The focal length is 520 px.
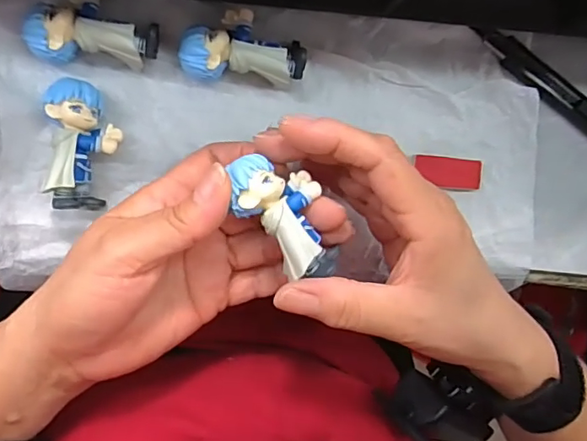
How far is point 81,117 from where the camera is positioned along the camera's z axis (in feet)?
0.785

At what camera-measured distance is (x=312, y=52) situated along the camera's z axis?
28.4 cm

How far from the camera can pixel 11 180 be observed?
253 millimetres

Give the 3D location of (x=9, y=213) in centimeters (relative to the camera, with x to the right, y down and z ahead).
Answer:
(-14.2, -0.4, 25.5)

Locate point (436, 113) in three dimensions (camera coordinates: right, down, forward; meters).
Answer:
(0.080, -0.060, 0.297)

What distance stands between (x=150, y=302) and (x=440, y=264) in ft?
0.418

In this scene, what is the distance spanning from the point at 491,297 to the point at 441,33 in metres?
0.151

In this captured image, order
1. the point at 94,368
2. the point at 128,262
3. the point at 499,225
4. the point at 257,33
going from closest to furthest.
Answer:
the point at 128,262, the point at 94,368, the point at 257,33, the point at 499,225

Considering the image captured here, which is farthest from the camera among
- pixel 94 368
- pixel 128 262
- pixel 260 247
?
pixel 260 247

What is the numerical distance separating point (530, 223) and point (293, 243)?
6.69 inches

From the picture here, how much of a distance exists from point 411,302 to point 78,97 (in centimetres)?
17.6

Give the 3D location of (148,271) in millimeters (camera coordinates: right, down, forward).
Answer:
(-59, 21, 210)

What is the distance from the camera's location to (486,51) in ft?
0.994

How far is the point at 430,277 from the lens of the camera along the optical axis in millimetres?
222

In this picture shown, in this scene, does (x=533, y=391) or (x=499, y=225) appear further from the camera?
(x=499, y=225)

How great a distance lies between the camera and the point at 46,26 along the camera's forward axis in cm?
23.3

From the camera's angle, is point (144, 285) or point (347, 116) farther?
point (347, 116)

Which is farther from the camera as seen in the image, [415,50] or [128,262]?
[415,50]

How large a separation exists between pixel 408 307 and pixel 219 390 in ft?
0.372

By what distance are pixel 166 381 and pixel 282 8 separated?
206mm

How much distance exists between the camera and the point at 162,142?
26.6 centimetres

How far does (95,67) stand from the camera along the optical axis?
262mm

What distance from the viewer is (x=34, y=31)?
233 millimetres
